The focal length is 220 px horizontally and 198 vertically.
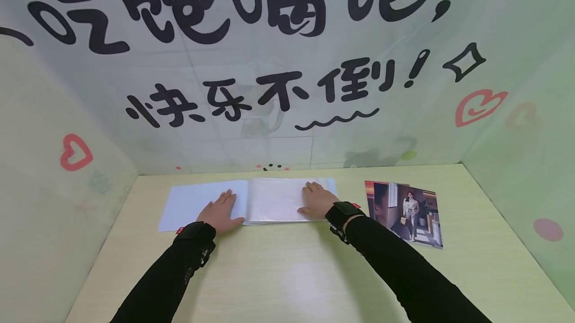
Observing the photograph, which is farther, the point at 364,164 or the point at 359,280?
the point at 364,164

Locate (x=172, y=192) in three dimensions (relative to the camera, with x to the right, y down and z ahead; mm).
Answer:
(-325, 98, 613)

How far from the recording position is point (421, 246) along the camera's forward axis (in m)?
0.529

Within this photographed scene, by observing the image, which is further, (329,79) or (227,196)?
(227,196)

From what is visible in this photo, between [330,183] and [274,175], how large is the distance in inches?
6.56

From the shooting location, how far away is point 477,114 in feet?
1.785

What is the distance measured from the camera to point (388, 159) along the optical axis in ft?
2.215

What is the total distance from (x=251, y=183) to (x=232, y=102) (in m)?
0.258

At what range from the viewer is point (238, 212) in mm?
574

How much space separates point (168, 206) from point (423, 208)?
690 millimetres

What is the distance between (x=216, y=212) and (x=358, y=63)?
0.473 m

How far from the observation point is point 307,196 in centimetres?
56.4

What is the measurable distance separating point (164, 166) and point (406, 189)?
27.74 inches

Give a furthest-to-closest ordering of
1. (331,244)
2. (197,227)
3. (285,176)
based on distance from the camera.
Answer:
1. (285,176)
2. (331,244)
3. (197,227)

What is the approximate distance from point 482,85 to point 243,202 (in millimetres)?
627

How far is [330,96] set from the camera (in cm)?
49.8

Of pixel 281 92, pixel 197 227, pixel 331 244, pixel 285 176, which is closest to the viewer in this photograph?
pixel 197 227

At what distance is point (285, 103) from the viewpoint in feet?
1.655

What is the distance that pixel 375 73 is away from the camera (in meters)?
0.460

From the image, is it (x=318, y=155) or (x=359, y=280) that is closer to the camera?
(x=359, y=280)

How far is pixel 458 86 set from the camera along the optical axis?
1.562 ft

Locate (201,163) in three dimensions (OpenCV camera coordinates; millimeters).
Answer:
(-260, 10, 646)

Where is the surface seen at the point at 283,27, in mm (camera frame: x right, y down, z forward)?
(-12, -253, 381)
